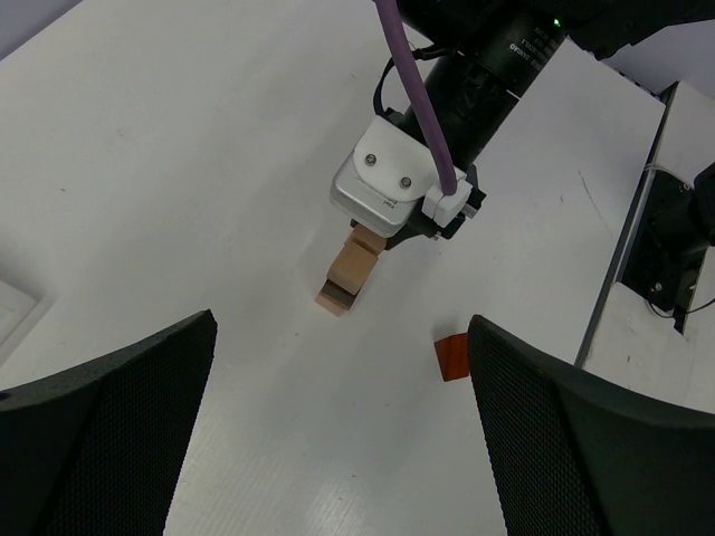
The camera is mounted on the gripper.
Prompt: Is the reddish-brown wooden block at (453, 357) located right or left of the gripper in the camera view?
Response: Right.

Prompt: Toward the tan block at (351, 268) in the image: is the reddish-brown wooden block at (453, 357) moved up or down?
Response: Up.

